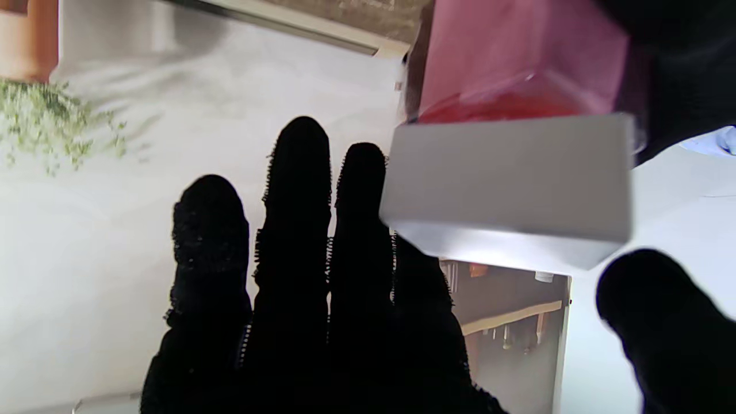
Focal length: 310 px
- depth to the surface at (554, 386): 40.5 in
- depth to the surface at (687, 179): 63.2 in
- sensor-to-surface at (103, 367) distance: 19.4 in
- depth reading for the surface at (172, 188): 20.6 in
